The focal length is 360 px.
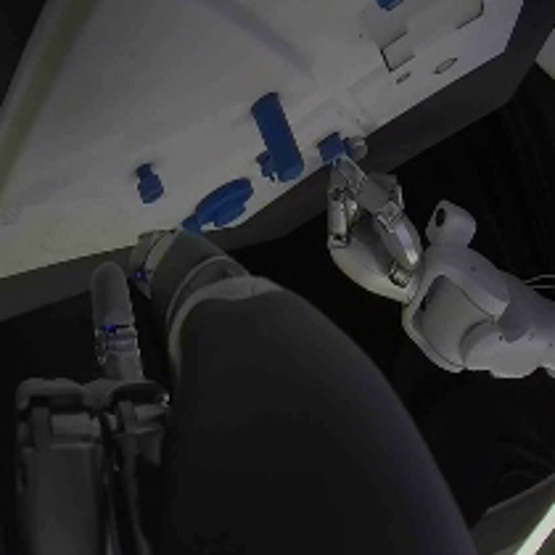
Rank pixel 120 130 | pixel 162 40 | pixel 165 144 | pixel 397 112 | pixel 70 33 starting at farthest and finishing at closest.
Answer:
pixel 397 112
pixel 165 144
pixel 120 130
pixel 162 40
pixel 70 33

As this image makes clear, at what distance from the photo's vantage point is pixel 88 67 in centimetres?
10.1

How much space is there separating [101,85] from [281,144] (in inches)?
3.99

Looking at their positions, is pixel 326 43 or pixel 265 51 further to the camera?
pixel 326 43

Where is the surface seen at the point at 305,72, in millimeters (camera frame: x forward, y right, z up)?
(193, 18, 92)

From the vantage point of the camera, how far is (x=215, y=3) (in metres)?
0.117

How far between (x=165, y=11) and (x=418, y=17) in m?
0.146

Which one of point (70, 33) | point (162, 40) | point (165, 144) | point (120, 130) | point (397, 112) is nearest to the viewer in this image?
point (70, 33)

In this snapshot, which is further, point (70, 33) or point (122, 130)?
point (122, 130)

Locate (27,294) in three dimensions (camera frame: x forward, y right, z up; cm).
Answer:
(28.8, -24.0, -0.7)

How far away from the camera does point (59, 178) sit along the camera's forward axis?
14.0 cm

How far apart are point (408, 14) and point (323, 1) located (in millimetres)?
49

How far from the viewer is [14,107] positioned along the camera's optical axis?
0.351 ft

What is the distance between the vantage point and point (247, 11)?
14.4 centimetres

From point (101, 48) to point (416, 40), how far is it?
18.2 cm

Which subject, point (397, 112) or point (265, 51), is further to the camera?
point (397, 112)

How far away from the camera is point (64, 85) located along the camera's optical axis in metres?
0.100

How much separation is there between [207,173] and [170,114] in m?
0.112

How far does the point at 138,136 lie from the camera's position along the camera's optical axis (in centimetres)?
15.4

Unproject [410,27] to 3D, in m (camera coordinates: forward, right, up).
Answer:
(0.184, 0.079, 0.113)

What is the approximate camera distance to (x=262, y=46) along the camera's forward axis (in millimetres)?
151

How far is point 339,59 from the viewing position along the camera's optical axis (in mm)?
226

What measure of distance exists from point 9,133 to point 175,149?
0.089 meters
